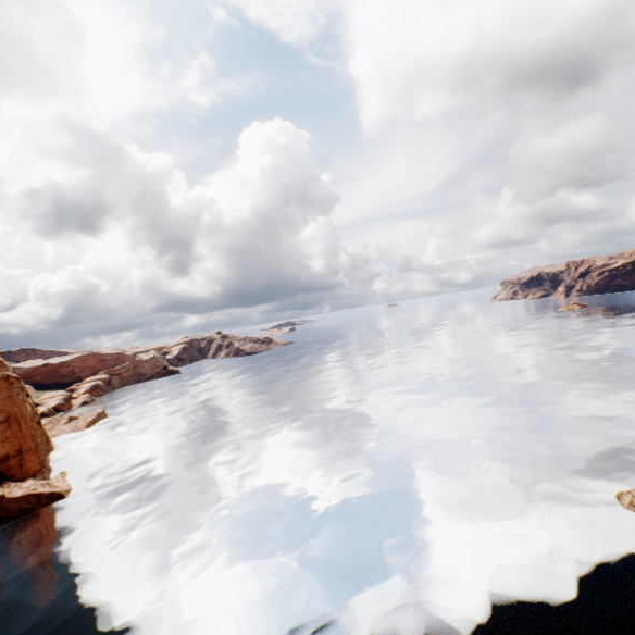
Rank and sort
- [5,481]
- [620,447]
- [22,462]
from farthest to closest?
[22,462] > [5,481] > [620,447]

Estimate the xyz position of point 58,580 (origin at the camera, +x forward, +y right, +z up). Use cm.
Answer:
(2281, -1676, -1709)

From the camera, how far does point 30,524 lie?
102 feet

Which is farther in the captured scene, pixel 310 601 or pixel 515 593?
pixel 310 601

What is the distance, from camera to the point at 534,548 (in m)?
18.1

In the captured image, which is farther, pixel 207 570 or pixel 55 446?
pixel 55 446

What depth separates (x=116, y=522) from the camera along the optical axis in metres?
28.6

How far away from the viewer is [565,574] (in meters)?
16.2

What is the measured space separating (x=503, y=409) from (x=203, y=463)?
109 ft

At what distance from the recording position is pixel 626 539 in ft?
57.4

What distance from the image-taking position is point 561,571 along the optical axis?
1641cm

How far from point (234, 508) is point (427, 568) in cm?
1562

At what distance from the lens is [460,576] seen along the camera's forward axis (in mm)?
17221

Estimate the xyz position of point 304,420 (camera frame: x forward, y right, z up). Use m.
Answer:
(45.86, -1.60, -13.74)

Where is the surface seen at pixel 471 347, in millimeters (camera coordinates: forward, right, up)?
(74782, 33591, -6776)

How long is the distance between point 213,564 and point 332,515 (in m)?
8.03

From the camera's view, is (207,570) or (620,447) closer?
(207,570)

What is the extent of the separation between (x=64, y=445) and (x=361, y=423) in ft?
153

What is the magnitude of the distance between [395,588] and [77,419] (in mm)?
68543

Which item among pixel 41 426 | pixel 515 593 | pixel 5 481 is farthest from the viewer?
pixel 41 426

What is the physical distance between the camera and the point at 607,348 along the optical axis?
54689 mm

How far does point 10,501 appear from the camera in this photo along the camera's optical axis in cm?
3259

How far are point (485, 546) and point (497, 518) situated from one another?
8.81 feet
